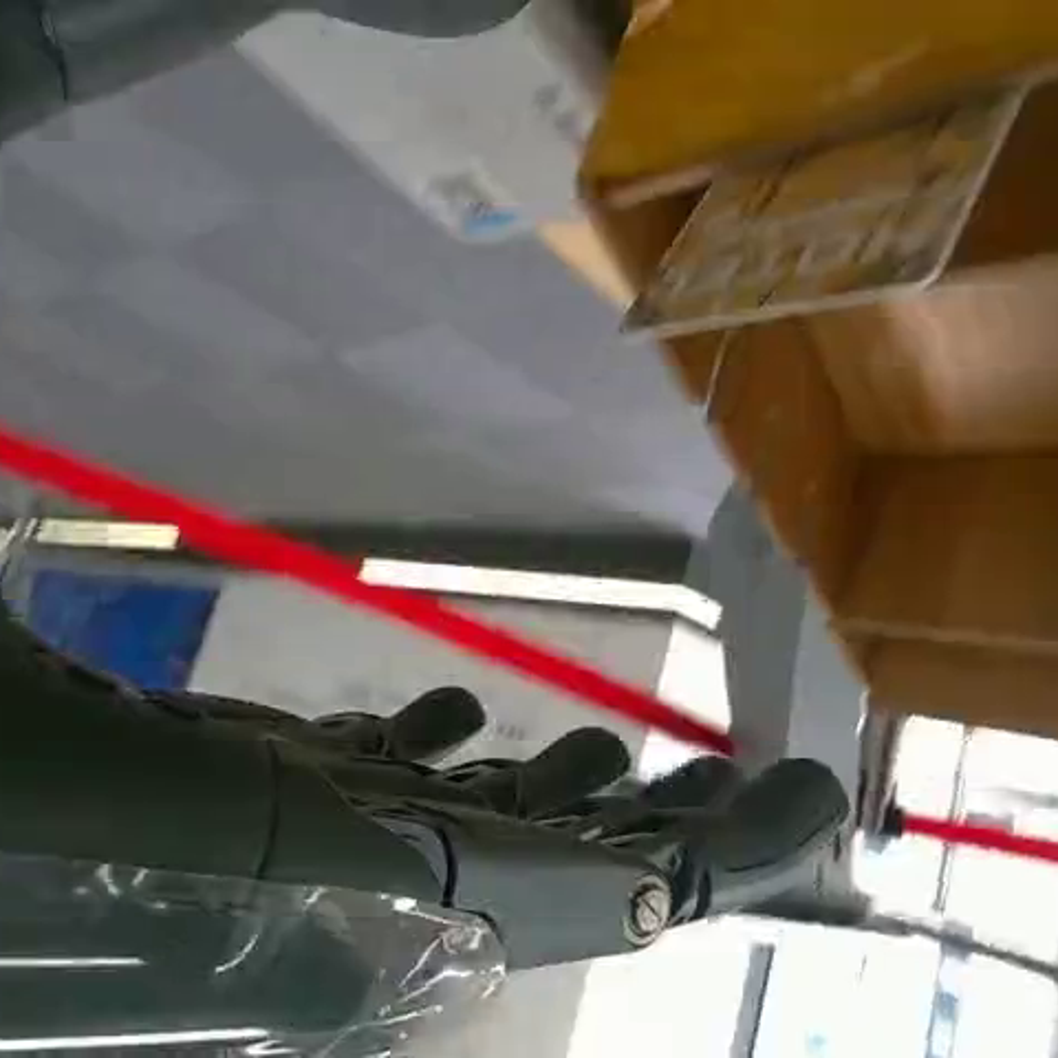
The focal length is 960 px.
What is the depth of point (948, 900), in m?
3.562
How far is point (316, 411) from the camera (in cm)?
313.9
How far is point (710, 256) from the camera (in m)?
0.150
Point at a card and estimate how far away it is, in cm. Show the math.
Position in the image: (827, 219)
Edge pixels: (644, 288), (987, 180)
Size in pixels = sqrt((987 - 644)**2 + (288 - 180)**2) = 360 px
Real size ~ 5.3 cm
Distance = focal length * real size / size in pixels = 960 * 5.3 / 360 = 14.1 cm
